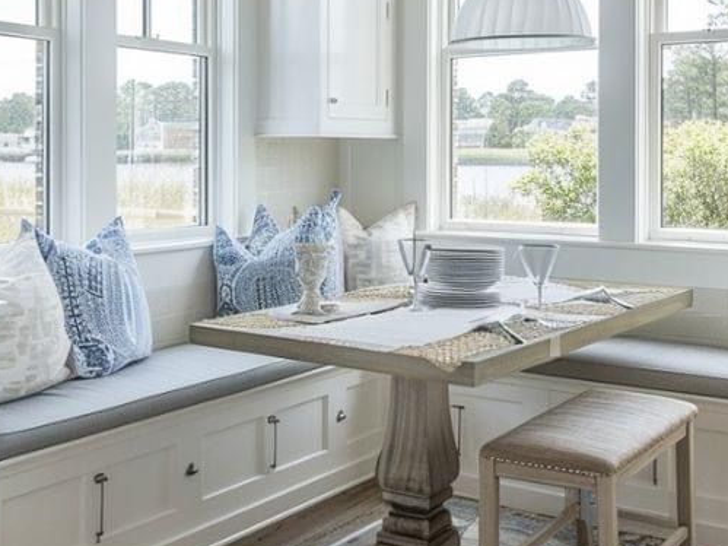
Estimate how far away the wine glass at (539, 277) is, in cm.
333.0
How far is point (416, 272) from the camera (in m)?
3.391
